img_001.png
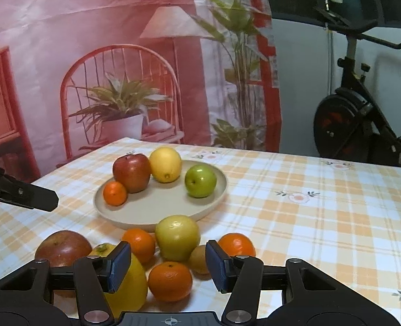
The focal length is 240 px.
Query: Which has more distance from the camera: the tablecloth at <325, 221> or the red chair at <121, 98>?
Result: The red chair sits farther back.
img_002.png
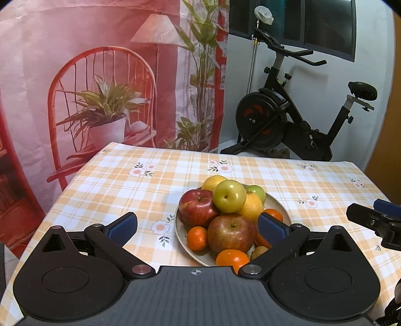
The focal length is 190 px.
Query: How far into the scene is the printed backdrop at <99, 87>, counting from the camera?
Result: That's 47.7 centimetres.
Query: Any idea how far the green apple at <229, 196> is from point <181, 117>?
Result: Estimated: 66.2 centimetres.
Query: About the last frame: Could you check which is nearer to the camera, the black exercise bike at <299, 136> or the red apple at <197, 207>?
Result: The red apple is nearer.
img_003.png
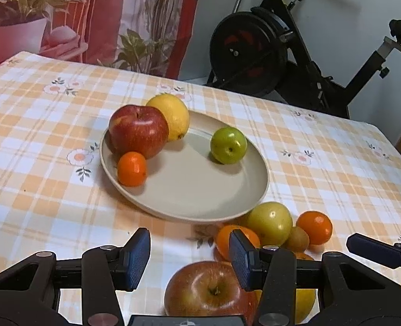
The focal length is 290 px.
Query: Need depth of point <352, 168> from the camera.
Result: It's 45.6 centimetres away.
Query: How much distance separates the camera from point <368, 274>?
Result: Looks like 7.7 centimetres.
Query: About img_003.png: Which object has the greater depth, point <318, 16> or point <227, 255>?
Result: Point <318, 16> is further.
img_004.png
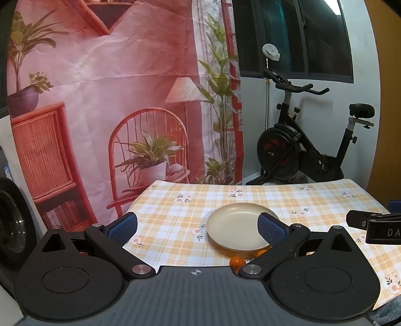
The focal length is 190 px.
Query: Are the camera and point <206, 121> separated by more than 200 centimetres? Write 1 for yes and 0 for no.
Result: 0
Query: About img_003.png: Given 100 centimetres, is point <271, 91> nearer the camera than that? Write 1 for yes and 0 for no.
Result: 0
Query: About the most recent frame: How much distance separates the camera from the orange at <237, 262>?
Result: The camera is 33.9 centimetres from the orange at <237, 262>.
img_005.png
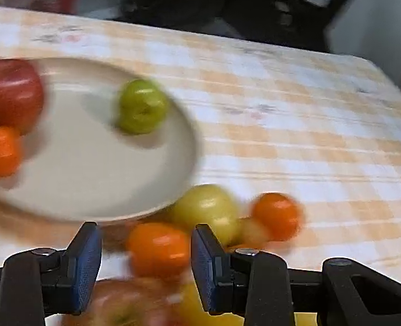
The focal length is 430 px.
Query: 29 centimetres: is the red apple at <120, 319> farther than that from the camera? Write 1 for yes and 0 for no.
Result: 0
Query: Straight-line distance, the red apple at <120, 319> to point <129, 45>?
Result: That's roughly 38.3 centimetres.
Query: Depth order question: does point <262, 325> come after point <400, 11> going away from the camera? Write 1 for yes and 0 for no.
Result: 0
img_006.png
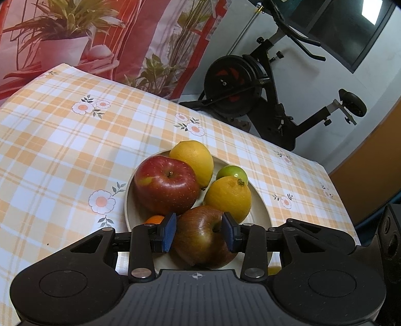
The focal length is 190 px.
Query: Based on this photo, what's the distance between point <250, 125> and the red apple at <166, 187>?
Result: The distance is about 140.9 centimetres.
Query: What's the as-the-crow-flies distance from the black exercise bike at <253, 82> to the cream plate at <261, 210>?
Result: roughly 111.0 centimetres
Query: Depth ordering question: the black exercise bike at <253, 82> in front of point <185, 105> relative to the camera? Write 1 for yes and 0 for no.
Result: 1
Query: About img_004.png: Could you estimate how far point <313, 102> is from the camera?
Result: 134.3 centimetres from the camera.
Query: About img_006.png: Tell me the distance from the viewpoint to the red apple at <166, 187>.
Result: Maybe 17.2 centimetres.
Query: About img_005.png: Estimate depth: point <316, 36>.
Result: Somewhere near 125.6 centimetres.
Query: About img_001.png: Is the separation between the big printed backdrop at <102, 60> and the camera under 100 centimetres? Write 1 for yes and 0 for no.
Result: 1
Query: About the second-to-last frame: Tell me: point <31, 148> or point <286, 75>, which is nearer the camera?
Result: Point <31, 148>, by the look of it.
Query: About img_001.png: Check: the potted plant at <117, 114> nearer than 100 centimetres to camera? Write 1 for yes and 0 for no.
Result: 1
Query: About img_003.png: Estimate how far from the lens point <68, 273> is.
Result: It's roughly 8.7 centimetres from the lens.
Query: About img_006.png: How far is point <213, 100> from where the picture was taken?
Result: Roughly 143.2 centimetres.
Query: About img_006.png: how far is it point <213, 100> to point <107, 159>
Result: It comes to 131.1 centimetres.
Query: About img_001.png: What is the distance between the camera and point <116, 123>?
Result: Approximately 75.6 centimetres.
